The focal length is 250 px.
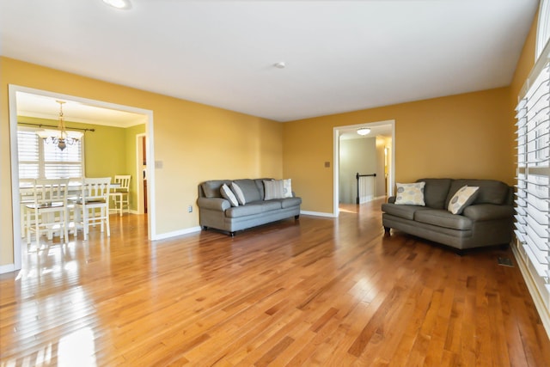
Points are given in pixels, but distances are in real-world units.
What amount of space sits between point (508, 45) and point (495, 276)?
2.43 metres

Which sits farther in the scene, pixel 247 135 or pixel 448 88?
pixel 247 135

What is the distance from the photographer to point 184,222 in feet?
15.1

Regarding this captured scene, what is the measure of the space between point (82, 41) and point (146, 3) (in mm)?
1086

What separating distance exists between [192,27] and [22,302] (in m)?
2.82

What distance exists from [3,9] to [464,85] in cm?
549

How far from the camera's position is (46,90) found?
3.10m

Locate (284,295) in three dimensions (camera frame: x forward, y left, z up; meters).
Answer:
(2.24, -0.09, -0.99)

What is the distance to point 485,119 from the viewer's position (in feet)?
13.7

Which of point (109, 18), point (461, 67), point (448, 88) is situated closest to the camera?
point (109, 18)

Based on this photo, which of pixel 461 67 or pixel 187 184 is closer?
pixel 461 67

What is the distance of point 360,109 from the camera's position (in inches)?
216

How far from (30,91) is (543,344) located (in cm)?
524

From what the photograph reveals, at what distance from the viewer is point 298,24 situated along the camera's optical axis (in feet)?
7.50

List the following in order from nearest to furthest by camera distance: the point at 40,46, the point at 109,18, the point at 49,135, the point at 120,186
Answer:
the point at 109,18 < the point at 40,46 < the point at 49,135 < the point at 120,186

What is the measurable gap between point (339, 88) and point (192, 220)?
3.46 m

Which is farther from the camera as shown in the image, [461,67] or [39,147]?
[39,147]

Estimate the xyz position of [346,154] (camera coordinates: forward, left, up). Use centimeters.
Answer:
(955, -271, 111)

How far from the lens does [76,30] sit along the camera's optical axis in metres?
2.34

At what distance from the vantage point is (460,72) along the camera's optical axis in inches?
134

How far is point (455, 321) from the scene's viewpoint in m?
1.83

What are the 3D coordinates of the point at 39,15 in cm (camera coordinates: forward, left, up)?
(212, 198, 142)

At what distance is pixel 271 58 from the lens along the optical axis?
2.94 m
